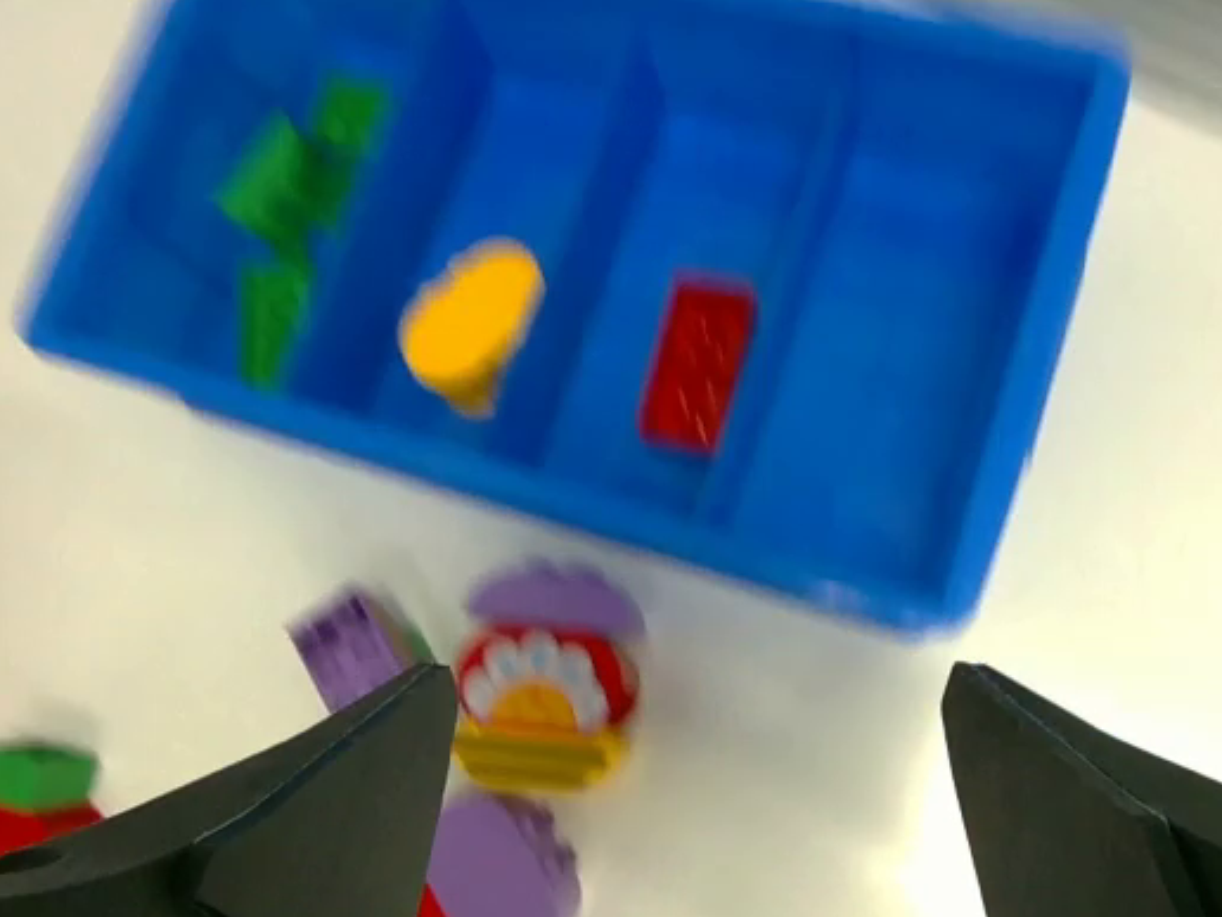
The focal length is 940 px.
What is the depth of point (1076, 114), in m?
0.31
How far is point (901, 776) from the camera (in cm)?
34.4
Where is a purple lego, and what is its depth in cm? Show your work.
Pixel: (503, 880)
Endpoints: (443, 907), (559, 842)
Apparent size = √((559 − 443)² + (907 − 842)²) = 133 px
True size ≈ 4.5 cm
Depth = focal length × true size / apparent size = 940 × 4.5 / 133 = 31.8 cm
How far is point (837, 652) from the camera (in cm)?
35.4
